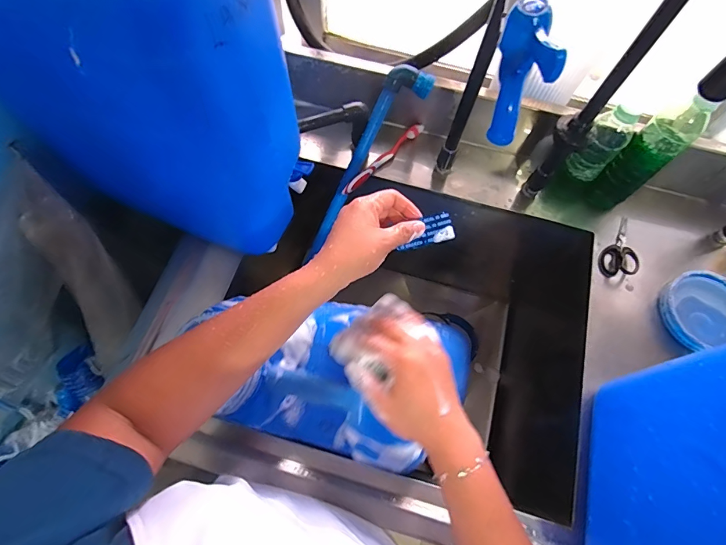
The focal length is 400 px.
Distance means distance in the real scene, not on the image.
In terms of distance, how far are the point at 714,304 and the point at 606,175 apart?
0.242 m

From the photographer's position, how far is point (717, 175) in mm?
623

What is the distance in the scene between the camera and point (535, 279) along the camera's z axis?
899mm

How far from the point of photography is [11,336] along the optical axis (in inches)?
21.94

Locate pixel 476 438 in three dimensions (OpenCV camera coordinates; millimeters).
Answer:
(106, 155, 373)

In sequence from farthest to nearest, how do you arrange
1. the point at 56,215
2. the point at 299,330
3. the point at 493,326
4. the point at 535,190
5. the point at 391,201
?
the point at 493,326, the point at 535,190, the point at 56,215, the point at 299,330, the point at 391,201

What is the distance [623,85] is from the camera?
564mm

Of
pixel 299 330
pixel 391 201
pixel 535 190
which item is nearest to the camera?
pixel 391 201

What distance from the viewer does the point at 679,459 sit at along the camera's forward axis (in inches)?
13.90

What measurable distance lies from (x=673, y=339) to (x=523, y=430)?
34.5cm

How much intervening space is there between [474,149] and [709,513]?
577 mm

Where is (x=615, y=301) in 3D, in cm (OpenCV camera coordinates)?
(38.4, 4.4, 60.9)

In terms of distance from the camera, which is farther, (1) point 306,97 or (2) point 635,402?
(1) point 306,97

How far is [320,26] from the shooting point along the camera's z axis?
2.398ft

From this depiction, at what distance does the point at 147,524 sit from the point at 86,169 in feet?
1.536

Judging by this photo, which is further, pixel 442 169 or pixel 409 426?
pixel 442 169

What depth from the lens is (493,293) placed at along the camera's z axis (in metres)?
0.966

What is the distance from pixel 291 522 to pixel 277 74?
40.3 cm

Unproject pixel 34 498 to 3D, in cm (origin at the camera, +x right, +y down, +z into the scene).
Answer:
(-18.6, 12.8, 22.7)

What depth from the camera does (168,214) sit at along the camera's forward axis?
0.533 m

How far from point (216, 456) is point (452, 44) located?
0.654 metres

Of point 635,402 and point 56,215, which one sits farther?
point 56,215

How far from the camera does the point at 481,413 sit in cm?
86.7
